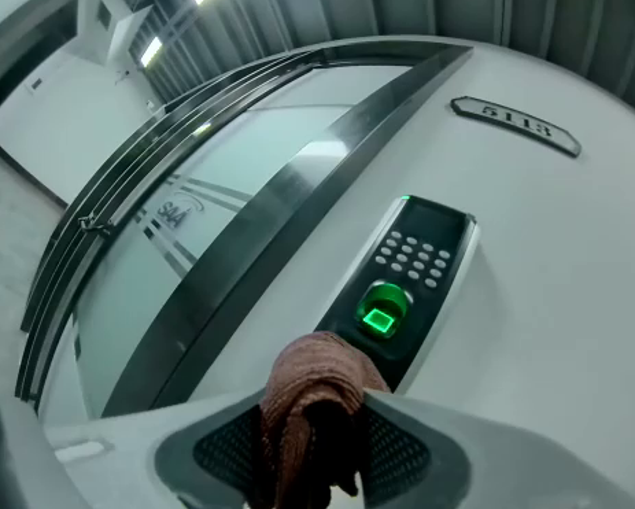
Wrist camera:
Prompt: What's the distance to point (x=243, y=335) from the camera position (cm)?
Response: 18.8 cm

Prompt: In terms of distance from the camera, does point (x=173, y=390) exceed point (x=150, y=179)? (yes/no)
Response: no

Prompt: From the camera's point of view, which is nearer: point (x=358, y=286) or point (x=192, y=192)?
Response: point (x=358, y=286)

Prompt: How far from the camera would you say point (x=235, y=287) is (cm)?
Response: 18.1 cm

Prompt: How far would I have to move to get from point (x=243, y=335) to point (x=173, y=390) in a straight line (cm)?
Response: 9.0 cm

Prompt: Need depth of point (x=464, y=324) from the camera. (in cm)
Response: 14.5 cm

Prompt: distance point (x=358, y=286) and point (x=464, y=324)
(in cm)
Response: 9.7 cm

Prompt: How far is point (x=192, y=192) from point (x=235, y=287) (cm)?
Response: 48.9 cm

